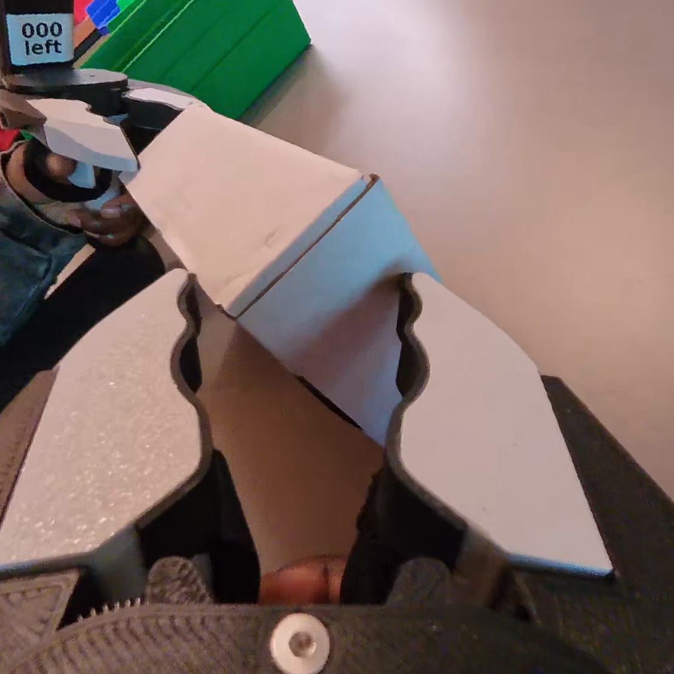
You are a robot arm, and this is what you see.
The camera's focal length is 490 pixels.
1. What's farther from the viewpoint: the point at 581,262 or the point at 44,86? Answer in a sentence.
Between the point at 581,262 and the point at 44,86, the more distant from the lens is the point at 44,86.
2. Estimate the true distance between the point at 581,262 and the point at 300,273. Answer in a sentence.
A straight line from the point at 581,262 to the point at 300,273 would be 5.2 inches long.
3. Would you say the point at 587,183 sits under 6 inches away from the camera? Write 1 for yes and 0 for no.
0
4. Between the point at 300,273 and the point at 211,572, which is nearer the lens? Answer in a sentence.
Of the point at 211,572 and the point at 300,273, the camera is closer to the point at 300,273.
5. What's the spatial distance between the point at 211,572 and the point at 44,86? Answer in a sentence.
The distance of the point at 211,572 from the point at 44,86 is about 10.7 inches.
